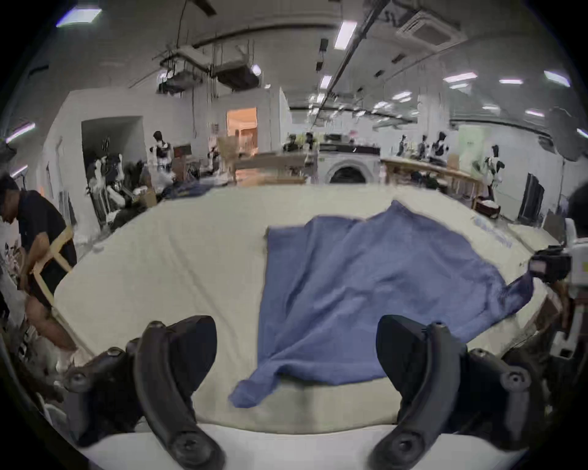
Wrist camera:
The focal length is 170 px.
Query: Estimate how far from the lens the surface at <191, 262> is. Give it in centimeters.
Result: Close to 37.0 centimeters.
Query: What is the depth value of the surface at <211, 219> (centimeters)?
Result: Looks like 58.8 centimeters.
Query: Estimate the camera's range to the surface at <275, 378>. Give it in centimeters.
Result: Approximately 16.5 centimeters.
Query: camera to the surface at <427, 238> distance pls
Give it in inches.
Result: The surface at <427, 238> sits about 16.5 inches away.
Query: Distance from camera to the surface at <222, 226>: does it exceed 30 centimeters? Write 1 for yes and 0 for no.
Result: 1
